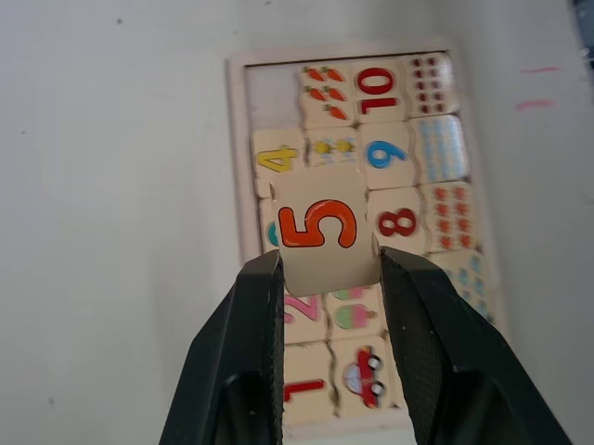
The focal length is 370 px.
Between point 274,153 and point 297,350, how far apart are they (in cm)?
9.9

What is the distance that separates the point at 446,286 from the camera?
7.4cm

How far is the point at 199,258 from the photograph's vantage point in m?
0.183

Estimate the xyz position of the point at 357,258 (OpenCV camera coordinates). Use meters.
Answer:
(0.016, 0.010, 0.098)

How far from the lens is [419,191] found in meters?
0.189

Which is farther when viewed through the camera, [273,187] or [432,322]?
[273,187]

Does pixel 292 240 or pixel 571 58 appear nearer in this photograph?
pixel 292 240

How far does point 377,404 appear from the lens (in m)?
0.173

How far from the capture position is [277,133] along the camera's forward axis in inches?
7.50

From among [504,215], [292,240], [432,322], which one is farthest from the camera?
[504,215]

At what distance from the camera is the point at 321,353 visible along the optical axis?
17.5 cm

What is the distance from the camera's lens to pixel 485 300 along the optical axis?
18.3 cm

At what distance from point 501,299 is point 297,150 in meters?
0.130

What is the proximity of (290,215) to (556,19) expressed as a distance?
0.730 feet

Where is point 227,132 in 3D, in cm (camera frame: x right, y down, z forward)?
(-3.6, -4.7, 19.3)

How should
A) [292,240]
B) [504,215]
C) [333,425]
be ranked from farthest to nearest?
[504,215] → [333,425] → [292,240]

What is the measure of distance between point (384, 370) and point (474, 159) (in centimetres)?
11.9

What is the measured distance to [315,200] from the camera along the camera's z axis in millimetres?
101

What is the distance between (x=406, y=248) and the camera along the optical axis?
184mm

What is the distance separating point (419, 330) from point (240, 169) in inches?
5.41

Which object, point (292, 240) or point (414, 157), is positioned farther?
point (414, 157)

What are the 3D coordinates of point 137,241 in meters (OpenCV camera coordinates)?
(-0.080, 0.010, 0.183)

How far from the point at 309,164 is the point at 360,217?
0.093m
